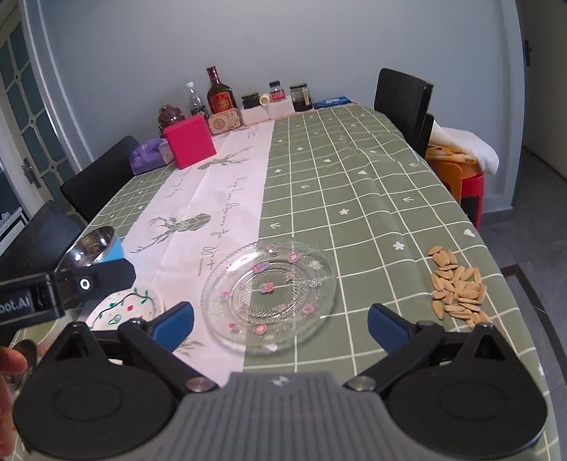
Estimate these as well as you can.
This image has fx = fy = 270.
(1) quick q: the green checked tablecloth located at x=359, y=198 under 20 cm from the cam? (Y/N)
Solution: N
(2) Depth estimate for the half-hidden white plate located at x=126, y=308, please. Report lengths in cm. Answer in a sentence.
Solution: The depth is 31.2 cm.
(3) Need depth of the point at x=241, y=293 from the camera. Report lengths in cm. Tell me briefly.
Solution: Estimated at 29.7 cm.
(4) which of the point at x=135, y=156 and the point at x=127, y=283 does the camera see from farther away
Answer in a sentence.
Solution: That's the point at x=135, y=156.
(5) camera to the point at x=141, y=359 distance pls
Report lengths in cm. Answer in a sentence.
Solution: The camera is 6.6 cm from the point at x=141, y=359.
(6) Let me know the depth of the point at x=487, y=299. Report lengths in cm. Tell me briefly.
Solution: 20.5 cm, roughly.
